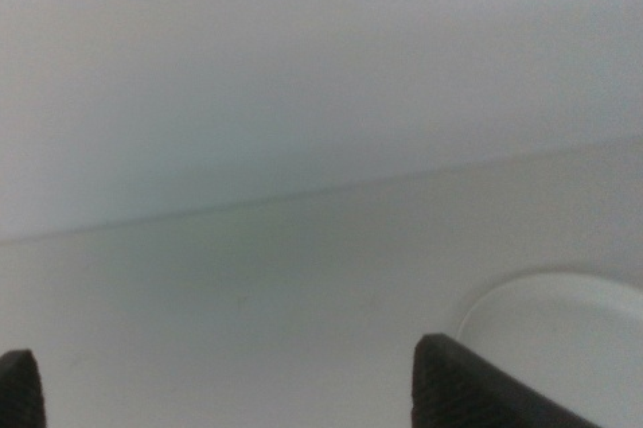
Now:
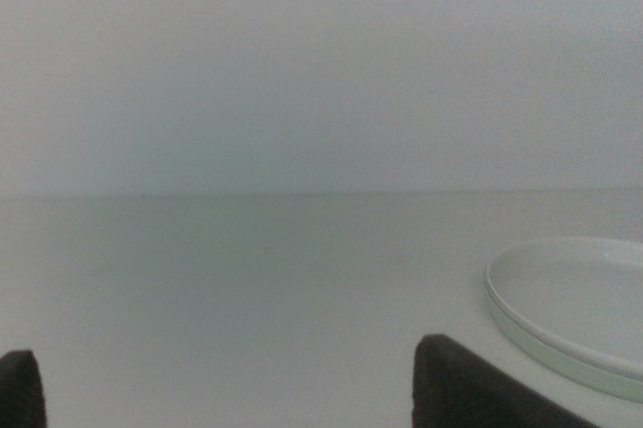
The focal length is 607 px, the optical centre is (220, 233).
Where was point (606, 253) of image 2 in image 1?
[577, 280]
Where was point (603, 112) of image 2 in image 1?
[587, 88]
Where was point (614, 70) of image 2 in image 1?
[601, 47]
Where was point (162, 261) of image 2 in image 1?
[139, 347]
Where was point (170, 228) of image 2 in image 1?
[141, 286]
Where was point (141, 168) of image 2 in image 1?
[101, 209]
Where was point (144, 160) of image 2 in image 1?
[102, 202]
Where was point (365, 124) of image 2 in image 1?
[331, 136]
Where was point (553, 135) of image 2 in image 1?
[532, 116]
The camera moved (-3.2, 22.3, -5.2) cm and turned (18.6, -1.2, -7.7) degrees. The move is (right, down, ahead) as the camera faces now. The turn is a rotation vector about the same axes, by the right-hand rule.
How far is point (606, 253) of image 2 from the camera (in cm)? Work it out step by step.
Match in image 1: (577, 280)
Lens distortion: small
Without the rotation = (577, 280) rotated by (-18.6, 1.2, 7.7) degrees = (606, 549)
Shift in y = 549 − 253 = 296 px
Pixels from centre = 549 − 233 = 316 px
Depth = (focal length × move down − pixels from centre × move ahead) ÷ shift = (607 × 22.3 − 316 × (-5.2)) ÷ 296 = (13536.1 − (-1643.2)) ÷ 296 = 15179.3 ÷ 296 = 51.3 cm
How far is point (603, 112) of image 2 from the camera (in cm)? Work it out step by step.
Match in image 1: (587, 88)
Lens distortion: small
Without the rotation = (587, 88) rotated by (-18.6, 1.2, 7.7) degrees = (603, 338)
Shift in y = 338 − 112 = 226 px
Pixels from centre = 338 − 233 = 105 px
Depth = (focal length × move down − pixels from centre × move ahead) ÷ shift = (607 × 22.3 − 105 × (-5.2)) ÷ 226 = (13536.1 − (-546)) ÷ 226 = 14082.1 ÷ 226 = 62.3 cm
